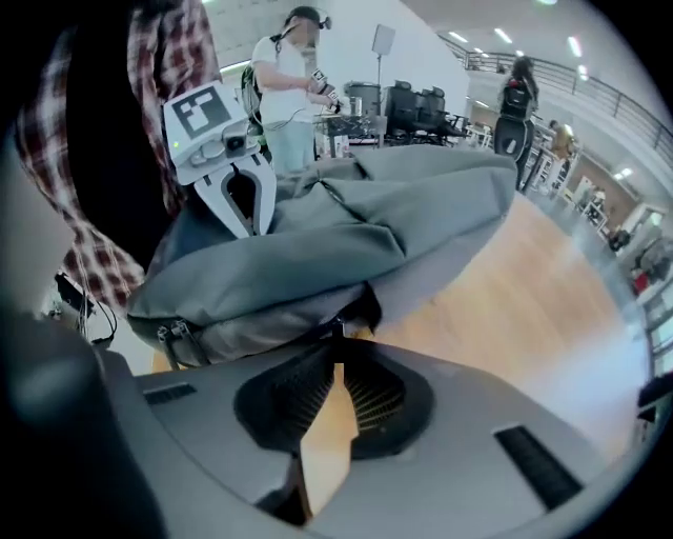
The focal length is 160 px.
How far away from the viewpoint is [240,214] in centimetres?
16.1

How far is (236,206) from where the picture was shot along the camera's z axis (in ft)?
0.52

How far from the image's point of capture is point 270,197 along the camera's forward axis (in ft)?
0.58

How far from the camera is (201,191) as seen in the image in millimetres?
131

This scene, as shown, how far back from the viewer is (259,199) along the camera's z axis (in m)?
0.17

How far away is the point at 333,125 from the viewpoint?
3.235 ft

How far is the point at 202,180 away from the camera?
0.428ft

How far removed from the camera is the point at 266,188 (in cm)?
17.2

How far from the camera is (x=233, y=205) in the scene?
0.15 m
